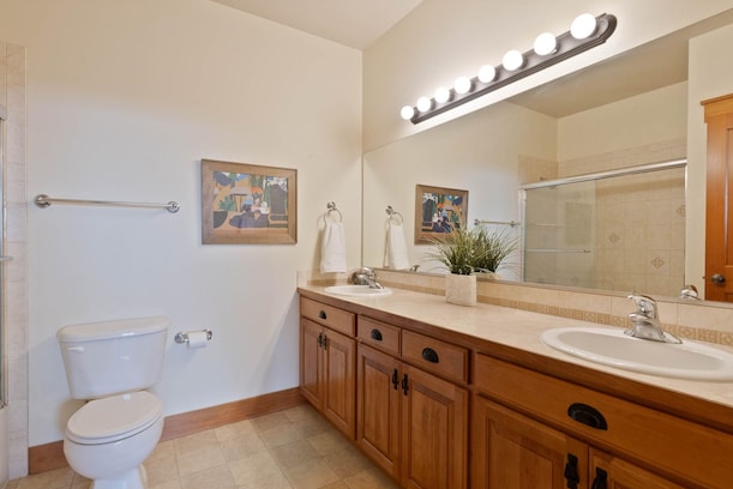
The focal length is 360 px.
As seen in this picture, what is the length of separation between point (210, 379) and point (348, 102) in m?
2.10

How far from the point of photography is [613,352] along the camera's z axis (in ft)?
3.84

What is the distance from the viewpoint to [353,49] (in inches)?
107

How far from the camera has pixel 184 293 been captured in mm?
2089

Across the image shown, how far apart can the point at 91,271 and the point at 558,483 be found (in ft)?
7.15

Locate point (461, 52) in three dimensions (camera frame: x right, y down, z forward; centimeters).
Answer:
(51, -104, 197)

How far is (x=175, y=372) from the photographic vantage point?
2078mm

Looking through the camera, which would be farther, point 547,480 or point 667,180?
point 667,180

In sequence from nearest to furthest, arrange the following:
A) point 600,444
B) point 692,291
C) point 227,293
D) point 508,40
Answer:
point 600,444 → point 692,291 → point 508,40 → point 227,293

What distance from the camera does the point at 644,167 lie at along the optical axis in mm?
1313

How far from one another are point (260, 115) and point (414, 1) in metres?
1.17

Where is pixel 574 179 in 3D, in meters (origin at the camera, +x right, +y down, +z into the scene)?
(0.88, -0.28, 1.53)

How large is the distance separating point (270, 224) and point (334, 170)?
2.05 feet

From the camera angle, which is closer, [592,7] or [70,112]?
[592,7]

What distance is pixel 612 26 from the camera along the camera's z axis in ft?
4.35

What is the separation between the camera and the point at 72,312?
71.5 inches

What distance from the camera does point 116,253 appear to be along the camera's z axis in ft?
6.28

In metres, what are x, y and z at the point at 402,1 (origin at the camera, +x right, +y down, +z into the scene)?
(0.22, -1.46, 2.19)

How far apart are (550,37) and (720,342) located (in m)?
1.23

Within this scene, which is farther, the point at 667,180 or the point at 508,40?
the point at 508,40

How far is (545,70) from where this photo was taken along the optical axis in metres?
1.57

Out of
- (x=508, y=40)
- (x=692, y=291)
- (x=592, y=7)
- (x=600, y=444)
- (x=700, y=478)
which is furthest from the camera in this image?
(x=508, y=40)

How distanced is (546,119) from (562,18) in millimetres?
391
